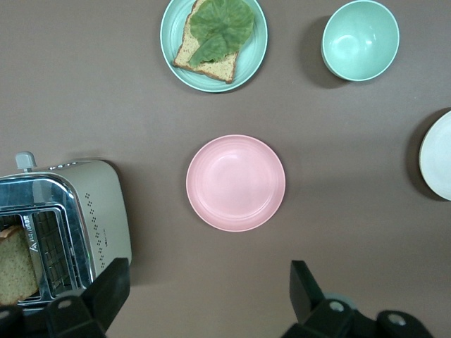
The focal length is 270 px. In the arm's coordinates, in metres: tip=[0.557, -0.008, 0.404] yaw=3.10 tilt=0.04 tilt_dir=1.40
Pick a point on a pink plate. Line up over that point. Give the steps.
Pink plate: at (236, 182)
Spot straight below the gripper: (223, 178)
Gap right in the picture ≈ 0.025 m
Gap up in the picture ≈ -0.008 m
Picture right, in the arm's axes = (cos(yaw), sin(yaw)) = (cos(3.10), sin(3.10)) = (-0.999, 0.042)
Picture up, in the arm's axes = (-sin(yaw), cos(yaw)) = (-0.042, -0.999)
Move = gap right * picture right + gap up * picture up = 0.025 * (-0.999, 0.042) + (-0.008) * (-0.042, -0.999) = (-0.025, 0.009) m
New position = tip + move = (0.557, -0.008) + (-0.025, 0.009) = (0.532, 0.001) m
Distance to move = sqrt((-0.025)^2 + 0.009^2) = 0.027 m
Lined up before moving (within 0.02 m)? 0.027 >= 0.02, so no
